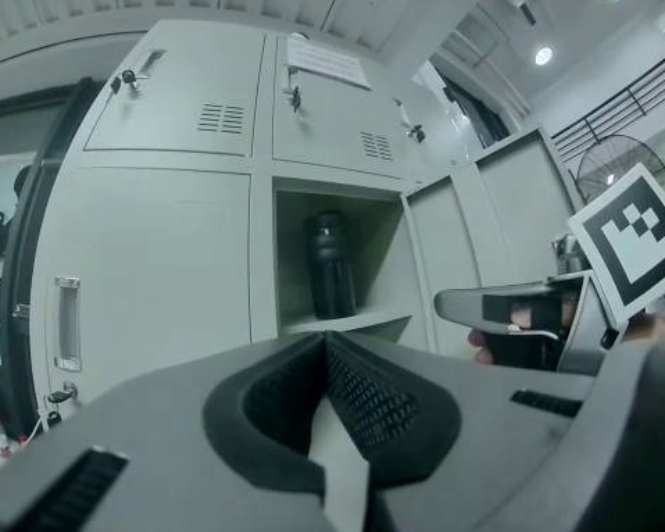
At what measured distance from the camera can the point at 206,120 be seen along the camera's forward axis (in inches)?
9.67

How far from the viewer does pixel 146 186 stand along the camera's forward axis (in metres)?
0.203

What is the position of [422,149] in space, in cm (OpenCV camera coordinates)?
(23.1, -28.6, 45.1)

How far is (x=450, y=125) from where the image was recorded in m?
0.571

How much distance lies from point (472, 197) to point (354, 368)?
0.313 m

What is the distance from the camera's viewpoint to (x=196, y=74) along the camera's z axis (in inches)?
9.61

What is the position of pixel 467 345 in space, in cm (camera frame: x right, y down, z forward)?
(21.5, 13.4, 30.6)

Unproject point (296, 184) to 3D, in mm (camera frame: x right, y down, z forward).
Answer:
(-56, -125, 302)

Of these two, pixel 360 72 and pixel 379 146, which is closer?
pixel 379 146

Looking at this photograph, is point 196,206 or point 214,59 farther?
point 214,59

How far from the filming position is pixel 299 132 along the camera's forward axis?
1.018 feet

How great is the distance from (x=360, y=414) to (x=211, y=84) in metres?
0.479

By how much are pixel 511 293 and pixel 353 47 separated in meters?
1.963

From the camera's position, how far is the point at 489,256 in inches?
10.63

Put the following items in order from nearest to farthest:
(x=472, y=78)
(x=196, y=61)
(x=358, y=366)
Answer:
(x=358, y=366)
(x=196, y=61)
(x=472, y=78)

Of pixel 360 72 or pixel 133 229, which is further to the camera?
pixel 360 72

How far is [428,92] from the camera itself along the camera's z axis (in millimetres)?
579

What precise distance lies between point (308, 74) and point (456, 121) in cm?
81.3

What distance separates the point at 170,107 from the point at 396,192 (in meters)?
0.430

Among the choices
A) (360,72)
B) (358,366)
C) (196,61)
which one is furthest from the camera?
(360,72)

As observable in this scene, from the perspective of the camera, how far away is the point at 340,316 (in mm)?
383

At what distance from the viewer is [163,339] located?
0.194 m

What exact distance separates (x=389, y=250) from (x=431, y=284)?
0.134m
